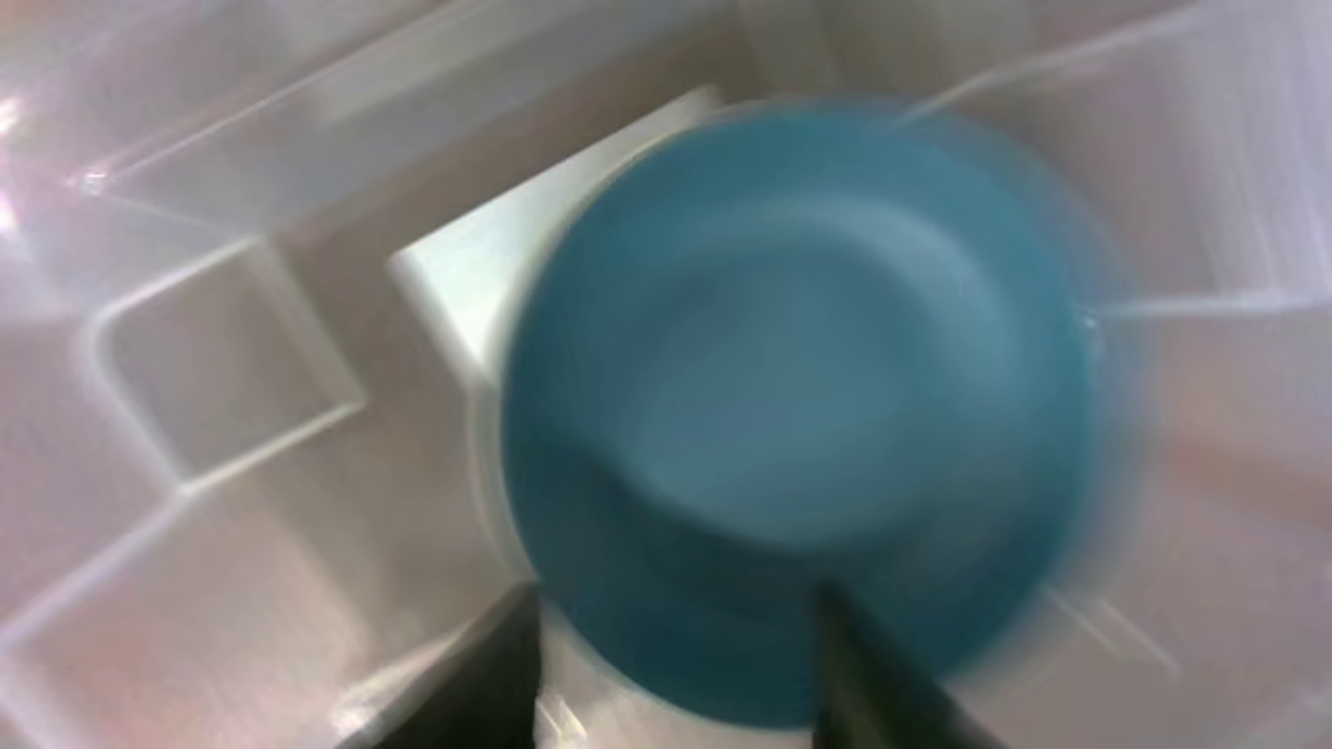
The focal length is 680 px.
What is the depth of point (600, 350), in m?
0.24
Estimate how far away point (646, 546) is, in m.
0.26
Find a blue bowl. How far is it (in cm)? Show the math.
Location: (798, 417)
Opposite edges: (502, 416), (1095, 416)
Size in pixels = 1095 - 502 = 593 px
Real size ~ 21.0 cm
Depth = focal length * real size / size in pixels = 680 * 21.0 / 593 = 24.1 cm
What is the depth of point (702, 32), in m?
0.25
